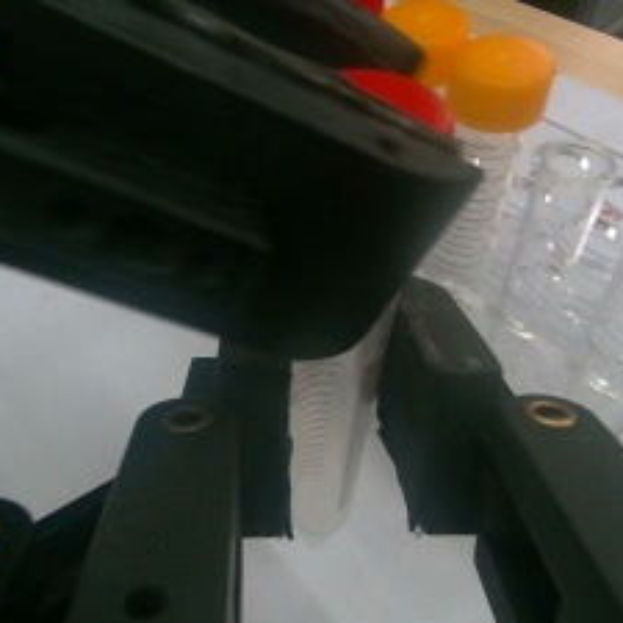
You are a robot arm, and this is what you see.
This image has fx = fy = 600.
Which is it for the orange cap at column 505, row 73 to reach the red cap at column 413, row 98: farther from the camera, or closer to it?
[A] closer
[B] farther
[A]
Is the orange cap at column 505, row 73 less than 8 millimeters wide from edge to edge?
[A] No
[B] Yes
[A]
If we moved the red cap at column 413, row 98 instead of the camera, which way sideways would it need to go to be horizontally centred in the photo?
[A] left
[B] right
[A]
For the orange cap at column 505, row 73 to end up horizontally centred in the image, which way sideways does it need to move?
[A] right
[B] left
[B]
